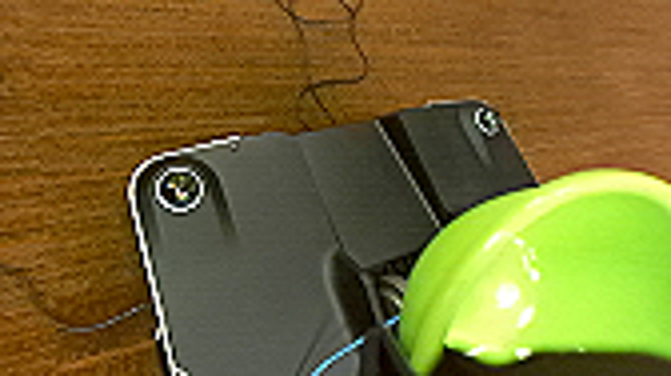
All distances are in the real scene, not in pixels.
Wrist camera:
Distance (the spot at 429,146, the spot at 461,338): 49.6 centimeters.
depth diff the brown wood-grain floor @ 149,82 - the spot at 461,338: 62.2 centimeters.
the spot at 357,46 range from camera: 92.6 centimeters.
nearest to cam (the spot at 429,146|the spot at 441,318): The spot at 441,318.
distance camera to the spot at 81,38: 73.4 centimeters.
the spot at 449,302 depth from viewpoint: 11.7 centimeters.
estimated depth of the spot at 45,282: 60.1 centimeters.
